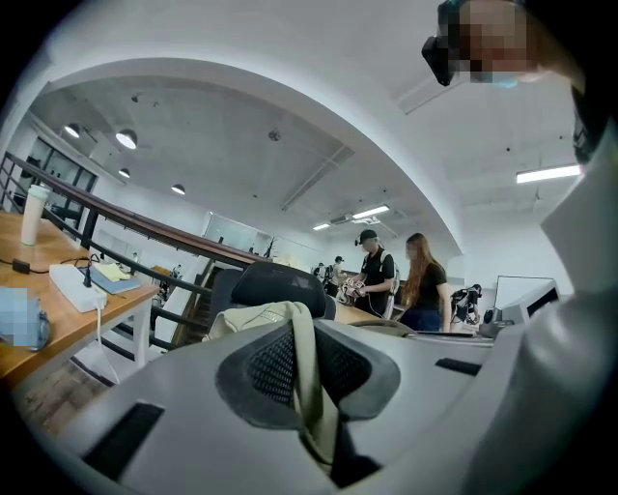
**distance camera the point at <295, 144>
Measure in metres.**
2.657 metres

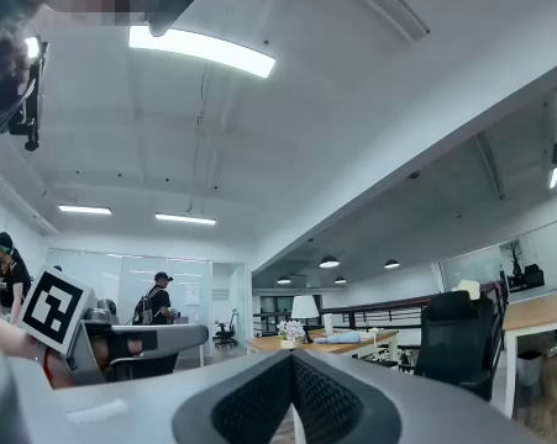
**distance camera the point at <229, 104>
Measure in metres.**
2.533 metres

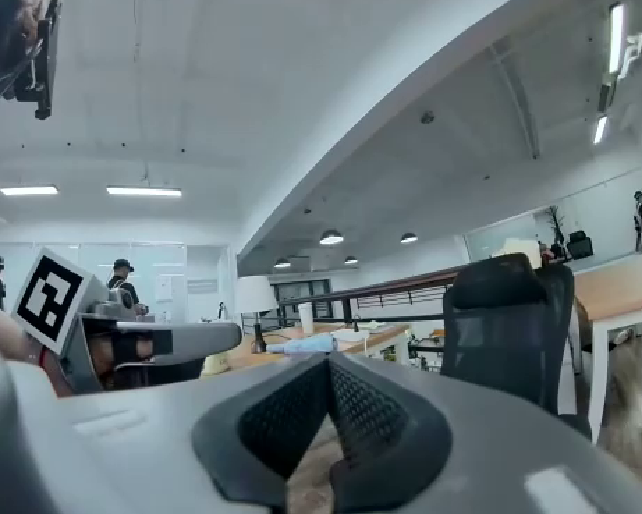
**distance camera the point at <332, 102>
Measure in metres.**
1.625 metres

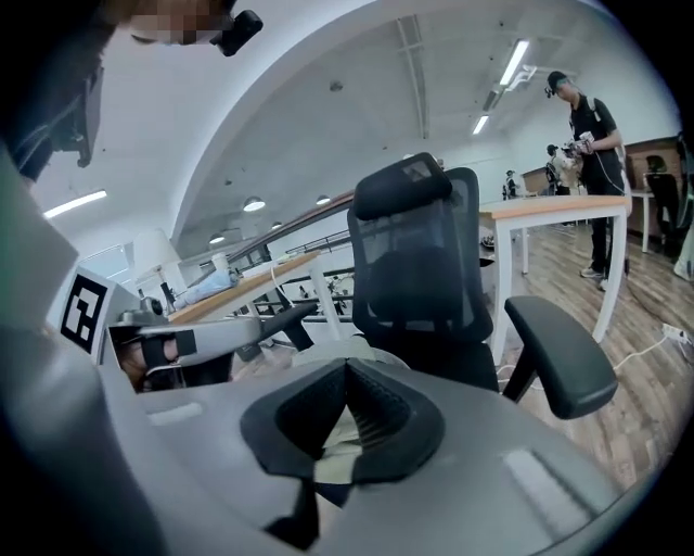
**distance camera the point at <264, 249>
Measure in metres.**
1.224 metres

